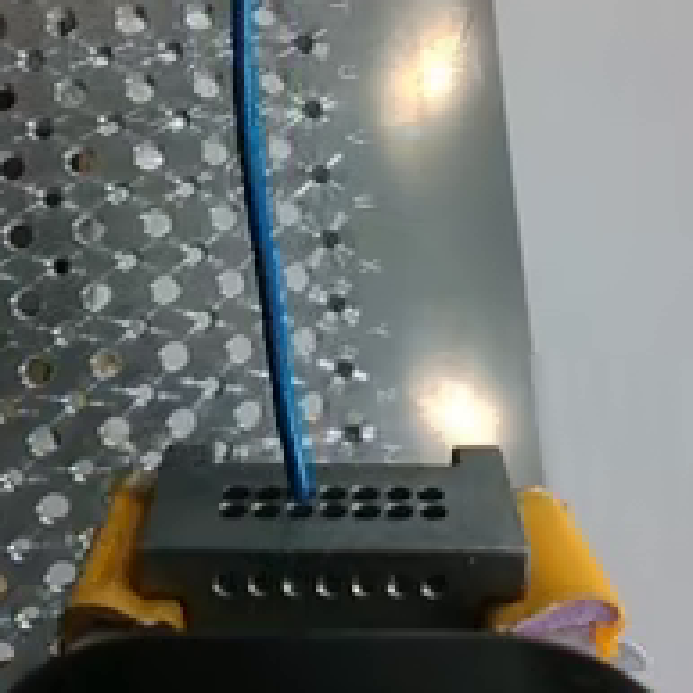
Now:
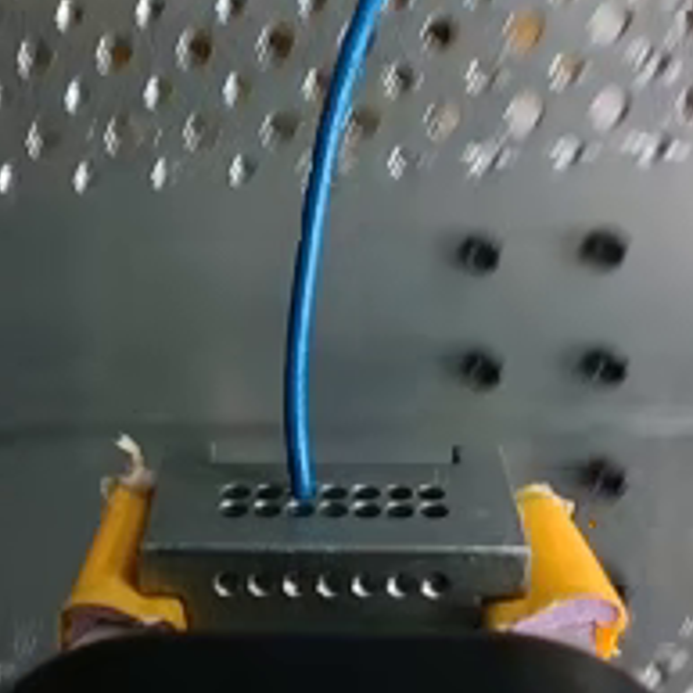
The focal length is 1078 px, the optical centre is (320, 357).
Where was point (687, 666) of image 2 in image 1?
out of view
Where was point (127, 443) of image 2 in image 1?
out of view
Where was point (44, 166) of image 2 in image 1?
out of view
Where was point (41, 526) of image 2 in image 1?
out of view
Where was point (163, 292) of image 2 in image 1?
out of view
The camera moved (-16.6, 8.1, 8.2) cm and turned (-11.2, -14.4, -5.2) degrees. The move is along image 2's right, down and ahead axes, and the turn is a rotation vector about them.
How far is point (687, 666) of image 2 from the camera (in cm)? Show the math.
Same point in image 1: out of view, so can't triangulate
Depth ~ 28.6 cm
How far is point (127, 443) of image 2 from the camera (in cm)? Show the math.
Same point in image 1: out of view, so can't triangulate
Depth ~ 28.4 cm
